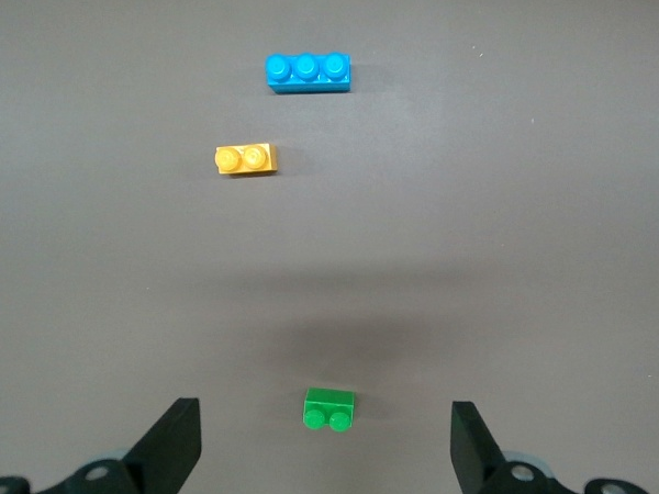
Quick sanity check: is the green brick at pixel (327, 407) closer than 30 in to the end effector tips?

Yes.

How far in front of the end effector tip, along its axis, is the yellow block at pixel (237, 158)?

Roughly 34.9 cm.

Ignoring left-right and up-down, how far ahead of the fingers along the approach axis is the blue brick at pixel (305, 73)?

That'd be 32.9 cm.

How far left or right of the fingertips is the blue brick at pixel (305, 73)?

About 4.5 cm to the left.

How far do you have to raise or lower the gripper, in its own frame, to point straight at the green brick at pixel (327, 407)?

The up/down offset of the green brick at pixel (327, 407) from the tool axis, in the tool frame, is 17.3 cm down.

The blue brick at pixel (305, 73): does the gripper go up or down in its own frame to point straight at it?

In gripper coordinates, the vertical direction toward the blue brick at pixel (305, 73) is up.

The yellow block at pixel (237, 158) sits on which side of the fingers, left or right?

Hmm, left.

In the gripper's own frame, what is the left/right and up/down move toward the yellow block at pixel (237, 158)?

You'd move 12.8 cm to the left and 13.8 cm up.

